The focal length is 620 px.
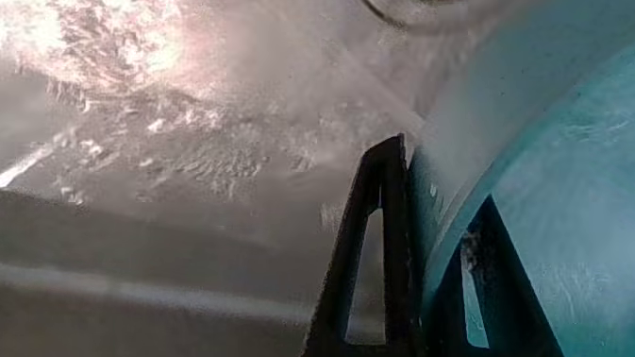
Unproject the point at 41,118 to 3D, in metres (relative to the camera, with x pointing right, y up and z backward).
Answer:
(-0.116, 0.025, -0.262)

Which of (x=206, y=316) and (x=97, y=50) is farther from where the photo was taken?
(x=206, y=316)

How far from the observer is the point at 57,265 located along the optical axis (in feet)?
1.023

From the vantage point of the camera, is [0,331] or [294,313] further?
[294,313]

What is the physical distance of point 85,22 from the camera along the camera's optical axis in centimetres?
24.4

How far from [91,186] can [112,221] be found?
0.083ft

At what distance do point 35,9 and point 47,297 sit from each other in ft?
0.503

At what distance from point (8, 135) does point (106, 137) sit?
0.127ft

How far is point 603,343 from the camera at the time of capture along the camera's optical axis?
0.497ft

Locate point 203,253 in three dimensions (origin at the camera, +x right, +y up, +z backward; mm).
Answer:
(-63, -42, -344)

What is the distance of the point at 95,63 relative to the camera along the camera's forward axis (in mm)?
256

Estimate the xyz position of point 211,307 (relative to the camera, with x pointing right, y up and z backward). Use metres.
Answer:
(-0.063, -0.078, -0.371)

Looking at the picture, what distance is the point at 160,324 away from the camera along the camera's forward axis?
34.8cm

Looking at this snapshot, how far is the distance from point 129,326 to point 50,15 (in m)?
0.175

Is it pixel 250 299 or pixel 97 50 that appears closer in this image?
pixel 97 50

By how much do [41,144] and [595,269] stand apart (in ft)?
0.746

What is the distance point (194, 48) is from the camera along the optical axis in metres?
0.268

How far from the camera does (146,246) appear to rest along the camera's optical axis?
326 millimetres

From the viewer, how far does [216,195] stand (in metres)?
0.322

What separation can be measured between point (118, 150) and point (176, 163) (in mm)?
28

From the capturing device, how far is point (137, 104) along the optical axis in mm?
274
